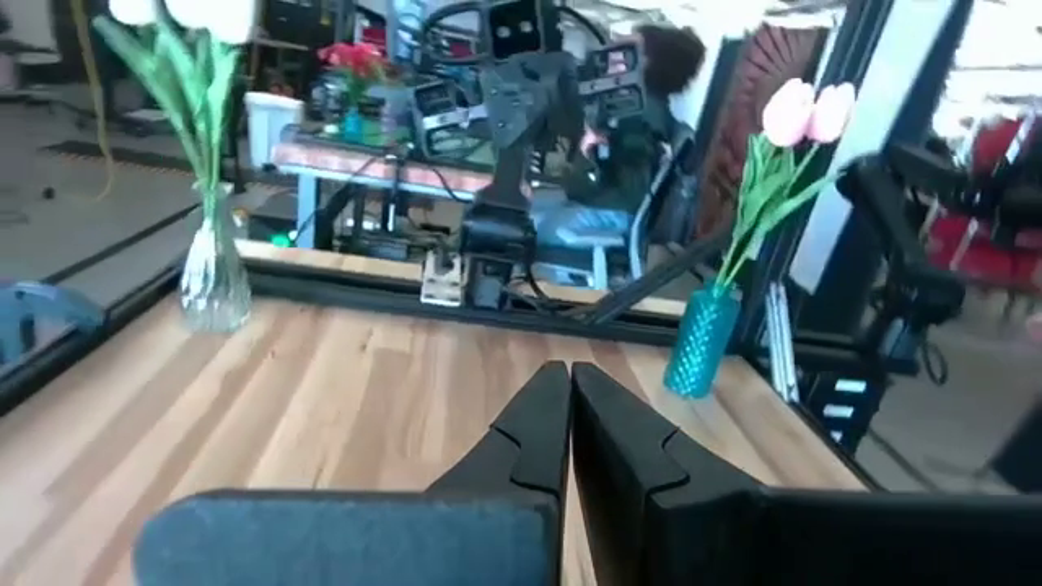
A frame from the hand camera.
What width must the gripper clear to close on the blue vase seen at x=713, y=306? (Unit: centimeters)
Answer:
around 5.4 cm
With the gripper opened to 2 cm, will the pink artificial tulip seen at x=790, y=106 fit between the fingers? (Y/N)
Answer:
N
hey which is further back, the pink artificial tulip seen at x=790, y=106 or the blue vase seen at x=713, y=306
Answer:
the blue vase
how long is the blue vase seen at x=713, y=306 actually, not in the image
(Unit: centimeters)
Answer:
around 13.3 cm
